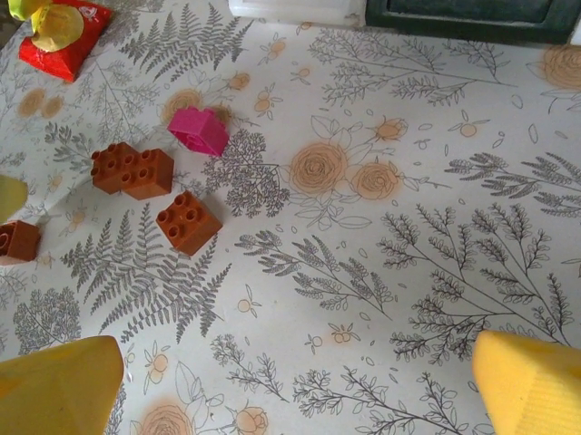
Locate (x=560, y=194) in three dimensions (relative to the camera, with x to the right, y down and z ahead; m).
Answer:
(0.145, -0.012, 0.190)

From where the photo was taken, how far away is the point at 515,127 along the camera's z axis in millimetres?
211

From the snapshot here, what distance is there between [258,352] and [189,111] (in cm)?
17.6

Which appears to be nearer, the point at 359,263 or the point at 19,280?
the point at 359,263

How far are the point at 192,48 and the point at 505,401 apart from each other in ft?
1.184

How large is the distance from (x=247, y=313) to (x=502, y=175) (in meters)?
0.173

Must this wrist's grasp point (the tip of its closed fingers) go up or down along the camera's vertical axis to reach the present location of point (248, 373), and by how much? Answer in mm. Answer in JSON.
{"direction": "down", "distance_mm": 57}

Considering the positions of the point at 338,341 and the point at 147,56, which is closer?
the point at 338,341

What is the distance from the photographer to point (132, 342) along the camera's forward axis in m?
0.240

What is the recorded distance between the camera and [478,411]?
0.546ft

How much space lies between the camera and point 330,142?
0.817 ft

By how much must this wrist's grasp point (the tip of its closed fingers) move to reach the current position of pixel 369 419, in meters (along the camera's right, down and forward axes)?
(0.038, 0.068, 0.087)

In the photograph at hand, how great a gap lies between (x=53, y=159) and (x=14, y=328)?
0.161 metres

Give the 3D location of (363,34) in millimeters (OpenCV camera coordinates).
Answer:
(55, -143, 276)

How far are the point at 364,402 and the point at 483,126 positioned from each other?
0.579 ft

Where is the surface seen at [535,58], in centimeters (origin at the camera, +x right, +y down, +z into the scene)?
(15.4, -10.2, 22.4)

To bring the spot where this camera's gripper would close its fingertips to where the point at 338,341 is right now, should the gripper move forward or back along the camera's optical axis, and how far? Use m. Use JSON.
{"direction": "forward", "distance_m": 0.106}

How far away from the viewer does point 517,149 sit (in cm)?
20.6

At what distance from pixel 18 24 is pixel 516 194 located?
25.58 inches

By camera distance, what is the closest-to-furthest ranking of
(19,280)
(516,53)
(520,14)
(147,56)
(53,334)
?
(520,14) < (516,53) < (53,334) < (19,280) < (147,56)

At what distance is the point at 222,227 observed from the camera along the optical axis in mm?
252

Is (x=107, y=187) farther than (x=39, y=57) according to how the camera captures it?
No

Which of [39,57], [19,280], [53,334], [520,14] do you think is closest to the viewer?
[520,14]

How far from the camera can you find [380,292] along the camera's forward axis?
20.1 centimetres

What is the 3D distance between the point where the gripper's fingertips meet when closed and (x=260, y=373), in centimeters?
12.7

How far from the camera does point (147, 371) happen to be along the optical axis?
0.750 feet

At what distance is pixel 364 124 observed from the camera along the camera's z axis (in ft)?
0.806
